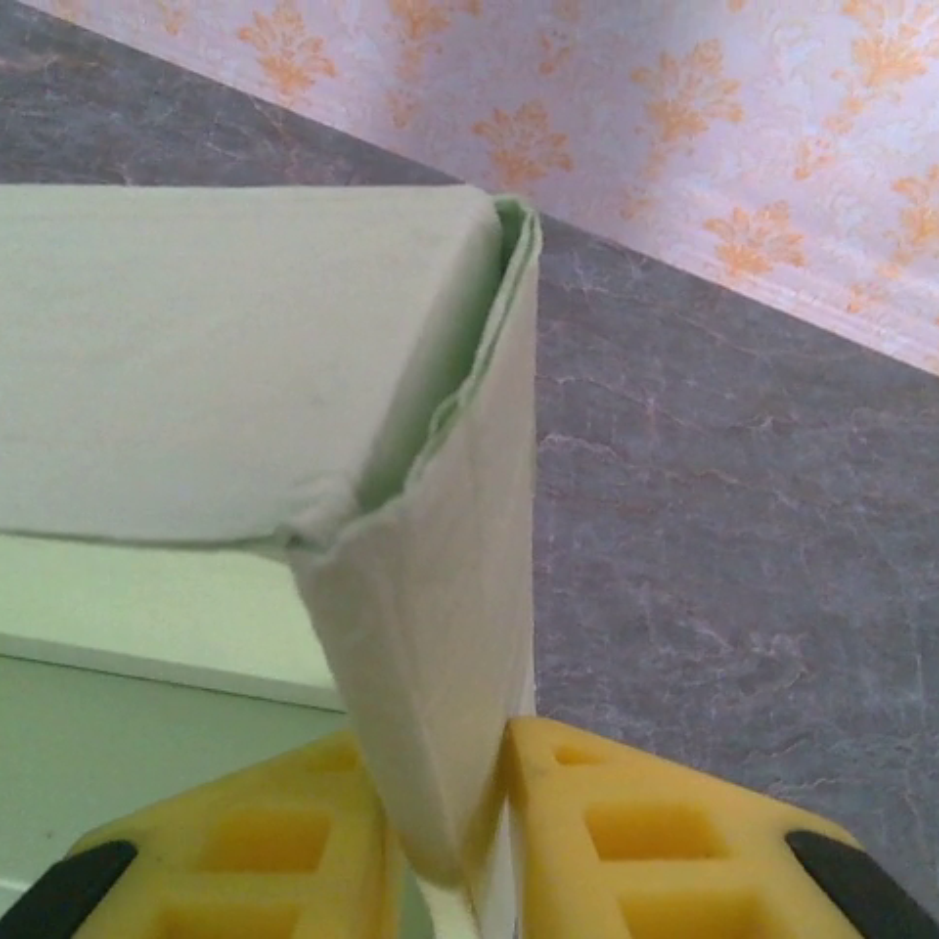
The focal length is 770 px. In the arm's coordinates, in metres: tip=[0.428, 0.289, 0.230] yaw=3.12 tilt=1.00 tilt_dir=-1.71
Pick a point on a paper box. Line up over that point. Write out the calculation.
Paper box: pixel (159, 439)
Where the gripper would land: (455, 750)
Offset right in the picture: about -0.031 m
Offset up in the picture: about 0.013 m
Picture right, in the arm's axes = (cos(yaw), sin(yaw)) = (cos(3.12), sin(3.12)) = (-1.000, 0.022)
Picture up, in the arm's axes = (-sin(yaw), cos(yaw)) = (-0.022, -1.000)
Move = offset right * picture right + offset up * picture up = -0.031 * (-1.000, 0.022) + 0.013 * (-0.022, -1.000) = (0.031, -0.014) m
Target = tip + move = (0.428, 0.289) + (0.031, -0.014) = (0.459, 0.275) m
Distance to move = sqrt(0.031^2 + (-0.014)^2) = 0.034 m
Lined up before the move (within 0.02 m)? 0.034 >= 0.02, so no
